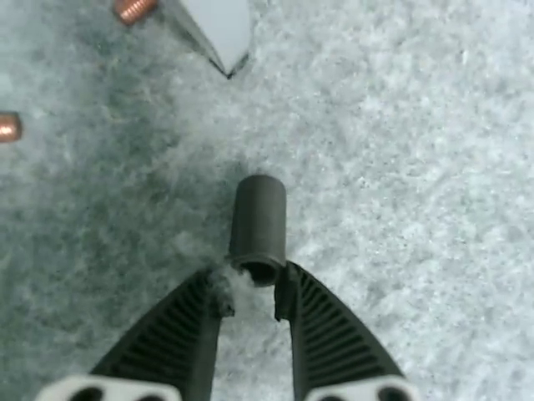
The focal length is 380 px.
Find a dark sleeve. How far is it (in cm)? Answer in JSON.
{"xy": [259, 221], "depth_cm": 11.2}
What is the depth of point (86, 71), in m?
0.136
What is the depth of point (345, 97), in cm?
15.8
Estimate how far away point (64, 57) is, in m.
0.135
